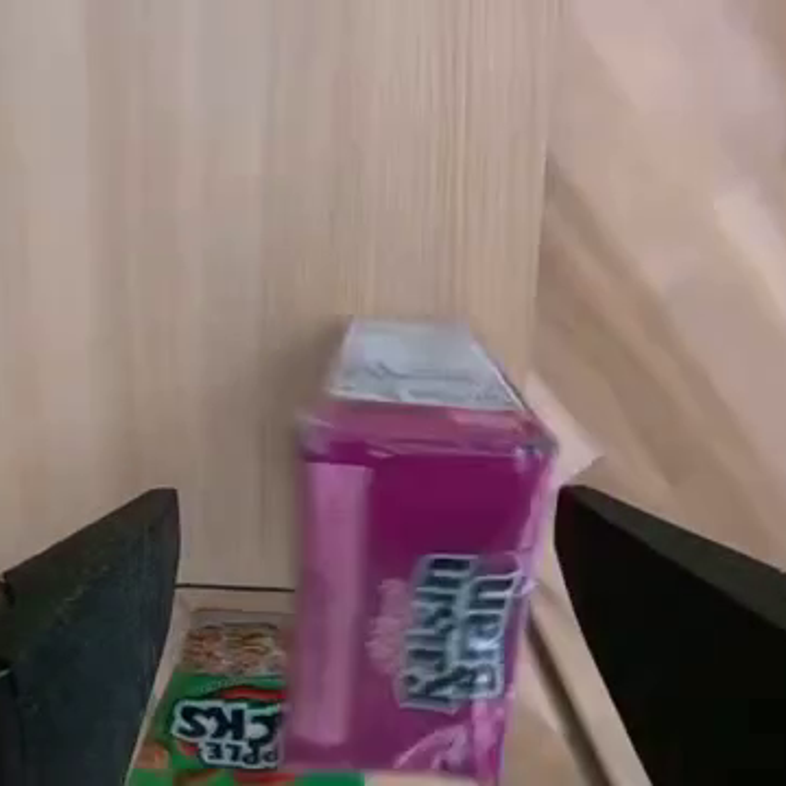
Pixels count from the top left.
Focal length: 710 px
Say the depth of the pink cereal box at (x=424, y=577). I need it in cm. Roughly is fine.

approx. 12 cm

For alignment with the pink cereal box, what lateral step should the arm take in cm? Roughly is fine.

1 cm to the right

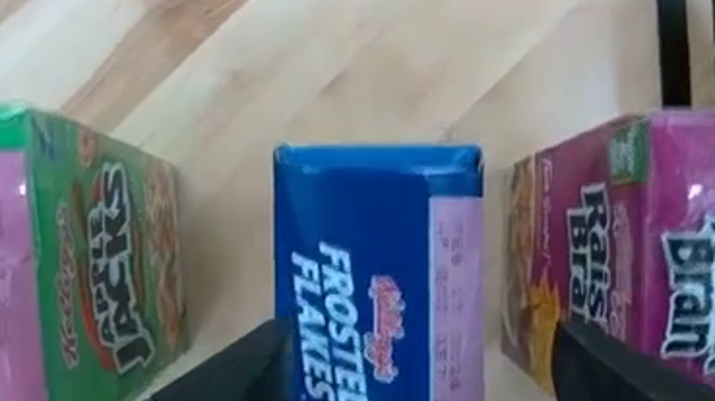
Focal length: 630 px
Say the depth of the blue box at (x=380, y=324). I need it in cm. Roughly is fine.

approx. 11 cm

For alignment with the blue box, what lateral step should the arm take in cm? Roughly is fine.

1 cm to the left

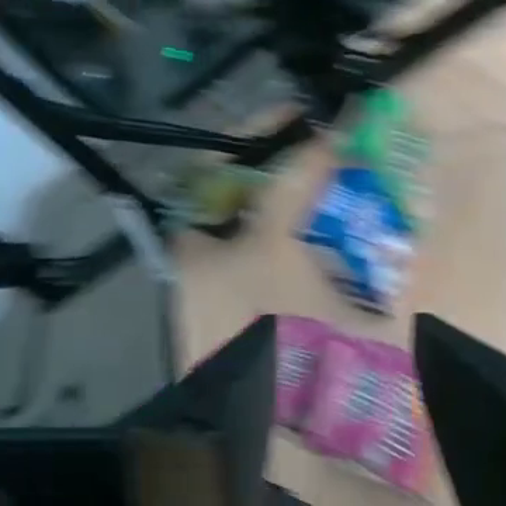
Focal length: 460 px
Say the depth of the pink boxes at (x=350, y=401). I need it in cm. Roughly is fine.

approx. 26 cm

